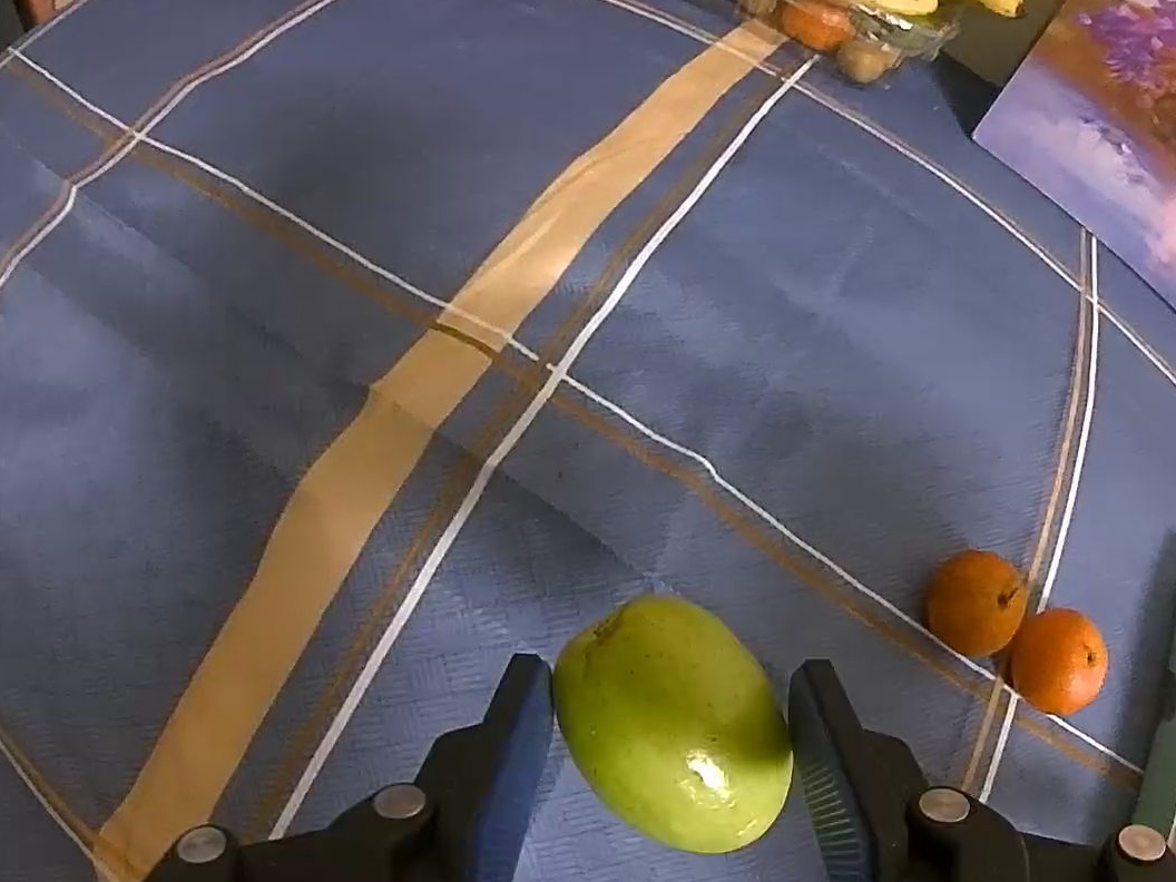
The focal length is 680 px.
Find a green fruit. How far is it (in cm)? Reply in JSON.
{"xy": [673, 726], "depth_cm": 10.3}
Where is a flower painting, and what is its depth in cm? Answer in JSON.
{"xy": [1167, 97], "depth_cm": 25.4}
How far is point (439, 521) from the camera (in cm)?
18.9
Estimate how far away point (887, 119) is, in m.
0.314
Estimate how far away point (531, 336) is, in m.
0.217
